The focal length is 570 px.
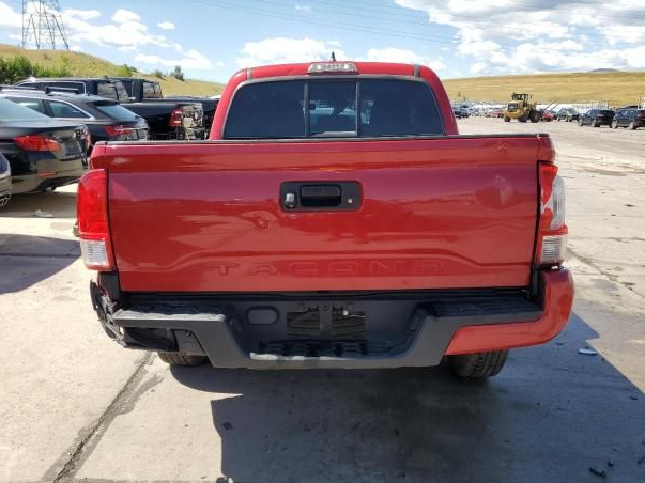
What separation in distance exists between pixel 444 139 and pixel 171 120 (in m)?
12.6

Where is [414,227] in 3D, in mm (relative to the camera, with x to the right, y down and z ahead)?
(404, -63, 2508)

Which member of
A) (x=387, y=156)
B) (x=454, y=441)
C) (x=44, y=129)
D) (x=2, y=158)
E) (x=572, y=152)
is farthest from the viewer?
(x=572, y=152)

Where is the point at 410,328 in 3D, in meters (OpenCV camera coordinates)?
(0.41, 0.40, 2.65)

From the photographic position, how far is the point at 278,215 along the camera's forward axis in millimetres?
2500

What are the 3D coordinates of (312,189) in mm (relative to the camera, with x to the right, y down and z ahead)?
(-42, -227, 2496)

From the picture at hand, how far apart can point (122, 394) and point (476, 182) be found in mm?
2469

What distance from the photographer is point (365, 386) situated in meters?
3.64

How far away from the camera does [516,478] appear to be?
2758 millimetres

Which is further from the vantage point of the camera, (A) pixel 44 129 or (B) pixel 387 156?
(A) pixel 44 129

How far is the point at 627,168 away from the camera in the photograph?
16480 millimetres

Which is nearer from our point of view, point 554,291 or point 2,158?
point 554,291

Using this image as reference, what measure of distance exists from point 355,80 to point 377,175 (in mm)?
1793

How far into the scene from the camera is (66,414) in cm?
329

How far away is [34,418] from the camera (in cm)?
324

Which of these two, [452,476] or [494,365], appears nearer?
[452,476]

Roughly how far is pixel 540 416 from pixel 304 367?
1.63 m

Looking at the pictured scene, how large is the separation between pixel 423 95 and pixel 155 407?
2783 mm

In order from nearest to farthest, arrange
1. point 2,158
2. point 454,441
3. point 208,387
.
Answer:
1. point 454,441
2. point 208,387
3. point 2,158

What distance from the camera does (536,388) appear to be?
12.0ft

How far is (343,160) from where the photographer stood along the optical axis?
2480mm

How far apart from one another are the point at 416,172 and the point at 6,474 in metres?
2.43

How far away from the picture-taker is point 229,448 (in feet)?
9.80
